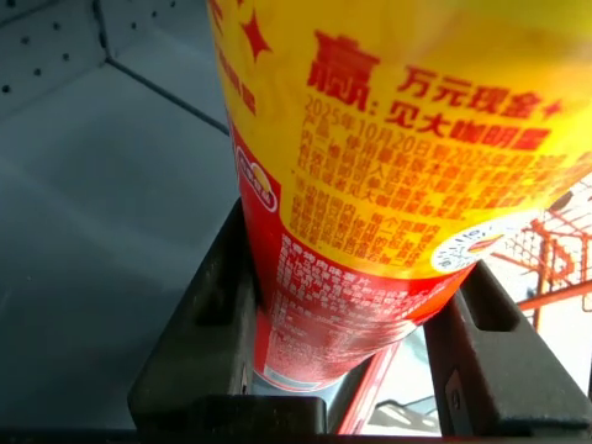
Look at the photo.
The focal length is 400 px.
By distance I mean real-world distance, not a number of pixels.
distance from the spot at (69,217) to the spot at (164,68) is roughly 15.6 centimeters
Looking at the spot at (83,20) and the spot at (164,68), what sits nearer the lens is the spot at (83,20).
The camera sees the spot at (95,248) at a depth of 23.9 centimeters.
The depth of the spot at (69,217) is 24.6 centimeters.
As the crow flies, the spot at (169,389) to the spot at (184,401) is 0.3 centimeters.
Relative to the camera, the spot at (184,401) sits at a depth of 6.1 centimeters.
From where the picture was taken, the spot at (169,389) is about 6.2 centimeters away.
